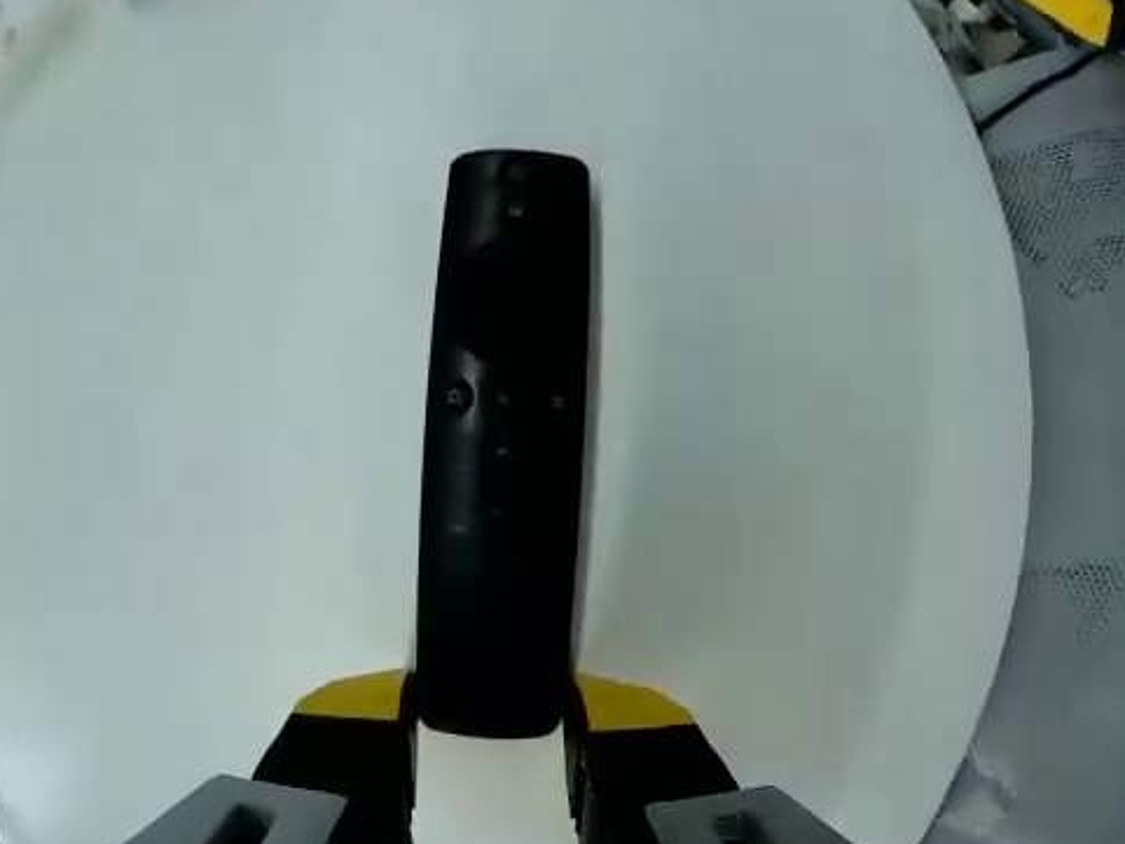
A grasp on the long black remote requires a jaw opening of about four centimetres.
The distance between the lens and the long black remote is eleven centimetres.
